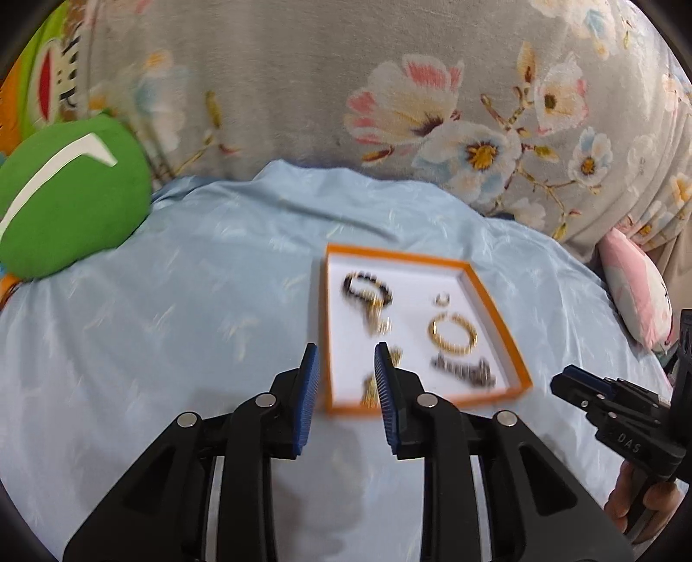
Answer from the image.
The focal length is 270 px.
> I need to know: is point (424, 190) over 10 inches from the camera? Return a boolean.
true
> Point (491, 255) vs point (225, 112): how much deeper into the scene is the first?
3.0 inches
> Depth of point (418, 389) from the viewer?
3.3 inches
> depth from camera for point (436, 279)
14.2 inches
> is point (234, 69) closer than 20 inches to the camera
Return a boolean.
true
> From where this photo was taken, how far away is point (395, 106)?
13.8 inches
